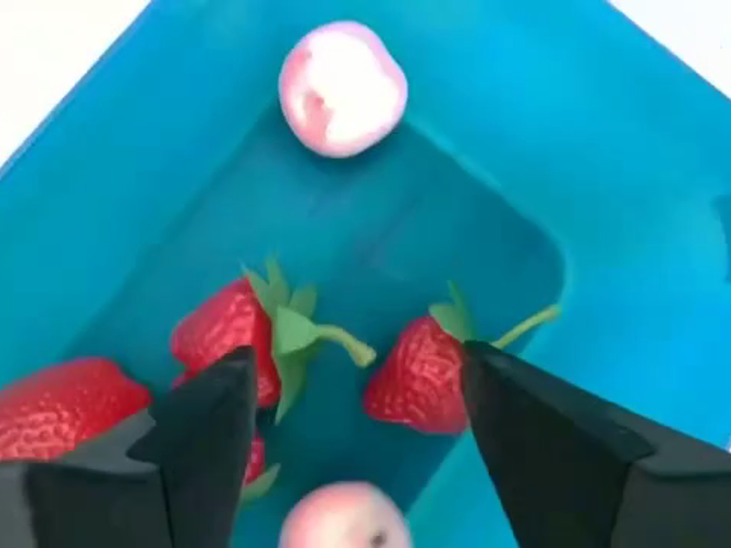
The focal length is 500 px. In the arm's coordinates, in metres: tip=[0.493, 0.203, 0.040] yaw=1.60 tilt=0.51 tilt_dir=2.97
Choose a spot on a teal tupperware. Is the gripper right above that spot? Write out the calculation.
Teal tupperware: pixel (574, 183)
Going straight down, the gripper lands at: (332, 362)
Offset right in the picture: about 0.062 m
Offset up in the picture: about 0.047 m
Picture right, in the arm's axes = (cos(yaw), sin(yaw)) = (cos(1.60), sin(1.60)) = (-0.029, 1.000)
Picture up, in the arm's axes = (-sin(yaw), cos(yaw)) = (-1.000, -0.029)
Move = offset right * picture right + offset up * picture up = 0.062 * (-0.029, 1.000) + 0.047 * (-1.000, -0.029) = (-0.049, 0.061) m
Goal = tip + move = (0.493, 0.203) + (-0.049, 0.061) = (0.444, 0.264) m
Length of the move = sqrt((-0.049)^2 + 0.061^2) = 0.078 m
Lined up (within 0.02 m)? 0.078 >= 0.02, so no
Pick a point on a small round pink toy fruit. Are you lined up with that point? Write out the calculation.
Small round pink toy fruit: pixel (341, 76)
Going straight down, the gripper lands at: (332, 362)
Offset right in the picture: about -0.002 m
Offset up in the picture: about 0.070 m
Picture right, in the arm's axes = (cos(yaw), sin(yaw)) = (cos(1.60), sin(1.60)) = (-0.029, 1.000)
Picture up, in the arm's axes = (-sin(yaw), cos(yaw)) = (-1.000, -0.029)
Move = offset right * picture right + offset up * picture up = -0.002 * (-0.029, 1.000) + 0.070 * (-1.000, -0.029) = (-0.070, -0.004) m
Goal = tip + move = (0.493, 0.203) + (-0.070, -0.004) = (0.423, 0.199) m
Length of the move = sqrt((-0.070)^2 + (-0.004)^2) = 0.070 m
Lined up (within 0.02 m)? 0.070 >= 0.02, so no
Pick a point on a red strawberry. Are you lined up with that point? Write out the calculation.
Red strawberry: pixel (54, 410)
Going straight down, the gripper lands at: (332, 362)
Offset right in the picture: about -0.066 m
Offset up in the picture: about -0.010 m
Picture right, in the arm's axes = (cos(yaw), sin(yaw)) = (cos(1.60), sin(1.60)) = (-0.029, 1.000)
Picture up, in the arm's axes = (-sin(yaw), cos(yaw)) = (-1.000, -0.029)
Move = offset right * picture right + offset up * picture up = -0.066 * (-0.029, 1.000) + (-0.010) * (-1.000, -0.029) = (0.012, -0.066) m
Goal = tip + move = (0.493, 0.203) + (0.012, -0.066) = (0.505, 0.137) m
Length of the move = sqrt(0.012^2 + (-0.066)^2) = 0.067 m
Lined up (within 0.02 m)? 0.067 >= 0.02, so no
